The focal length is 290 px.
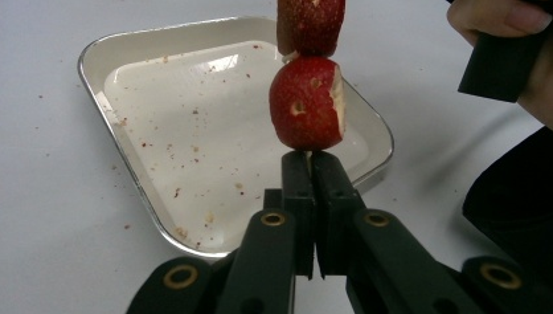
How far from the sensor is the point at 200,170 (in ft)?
0.499

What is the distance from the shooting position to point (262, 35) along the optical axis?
229 millimetres

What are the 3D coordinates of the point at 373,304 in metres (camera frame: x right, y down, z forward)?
(0.022, 0.033, 0.064)

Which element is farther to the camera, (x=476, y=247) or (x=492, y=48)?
(x=476, y=247)

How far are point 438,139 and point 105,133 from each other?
23.1cm

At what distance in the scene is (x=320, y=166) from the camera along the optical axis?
91mm

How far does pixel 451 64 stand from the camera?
30.2cm

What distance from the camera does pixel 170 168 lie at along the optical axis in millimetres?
148

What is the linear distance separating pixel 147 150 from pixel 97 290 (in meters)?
0.068

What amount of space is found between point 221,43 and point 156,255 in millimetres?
155

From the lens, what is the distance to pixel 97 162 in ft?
0.470

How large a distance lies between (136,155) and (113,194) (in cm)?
2.2

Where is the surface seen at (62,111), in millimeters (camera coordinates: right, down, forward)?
(-115, -24, 154)

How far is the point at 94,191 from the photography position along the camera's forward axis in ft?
0.443

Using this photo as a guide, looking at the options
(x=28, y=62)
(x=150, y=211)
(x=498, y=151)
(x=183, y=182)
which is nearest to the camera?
(x=150, y=211)

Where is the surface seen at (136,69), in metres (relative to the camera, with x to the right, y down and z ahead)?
(-0.088, -0.055, 0.181)

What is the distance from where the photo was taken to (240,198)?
5.87 inches

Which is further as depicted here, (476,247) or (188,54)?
(188,54)

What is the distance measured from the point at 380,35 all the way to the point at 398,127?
0.434 ft

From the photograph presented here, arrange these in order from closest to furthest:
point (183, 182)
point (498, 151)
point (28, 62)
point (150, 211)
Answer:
point (150, 211) < point (183, 182) < point (28, 62) < point (498, 151)

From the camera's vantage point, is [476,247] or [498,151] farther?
[498,151]

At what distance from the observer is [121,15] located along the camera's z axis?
0.210 meters

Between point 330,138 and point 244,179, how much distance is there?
0.075m
